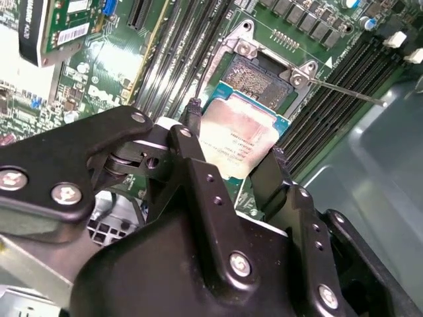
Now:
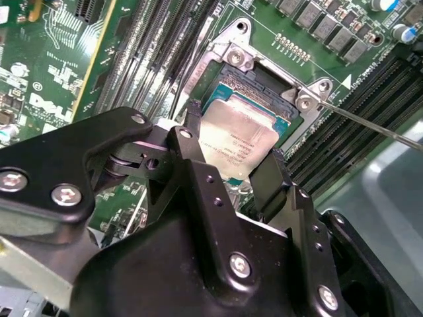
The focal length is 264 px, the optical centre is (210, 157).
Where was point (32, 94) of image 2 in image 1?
[91, 86]
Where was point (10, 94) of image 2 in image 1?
[74, 87]
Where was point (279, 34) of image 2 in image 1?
[275, 30]
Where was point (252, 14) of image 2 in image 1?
[254, 16]
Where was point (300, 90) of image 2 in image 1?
[293, 71]
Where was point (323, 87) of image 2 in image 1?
[311, 68]
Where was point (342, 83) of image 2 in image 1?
[325, 63]
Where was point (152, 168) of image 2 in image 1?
on the gripper
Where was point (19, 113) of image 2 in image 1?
[80, 102]
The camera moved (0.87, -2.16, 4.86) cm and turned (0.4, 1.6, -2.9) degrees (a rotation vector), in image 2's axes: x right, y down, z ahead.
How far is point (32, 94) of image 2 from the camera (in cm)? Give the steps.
In image 1: (91, 86)
Lens distortion: small
With the camera's turn undone = (91, 86) rotated by (-0.4, -1.6, 2.9) degrees = (86, 81)
Shift in x = 86 − 32 = 54 px
Pixels from centre = 86 − 210 = -124 px
Depth = (focal length × move right − pixels from centre × move ahead) ÷ shift = (264 × 0.87 − (-124) × 4.86) ÷ 54 = (229.68 − (-602.64)) ÷ 54 = 832.32 ÷ 54 = 15.4 cm
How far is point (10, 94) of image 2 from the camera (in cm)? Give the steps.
In image 1: (74, 87)
Lens distortion: small
With the camera's turn undone = (74, 87) rotated by (-0.4, -1.6, 2.9) degrees = (69, 81)
Shift in x = 69 − 10 = 59 px
Pixels from centre = 69 − 210 = -141 px
Depth = (focal length × move right − pixels from centre × move ahead) ÷ shift = (264 × 0.87 − (-141) × 4.86) ÷ 59 = (229.68 − (-685.26)) ÷ 59 = 914.94 ÷ 59 = 15.5 cm
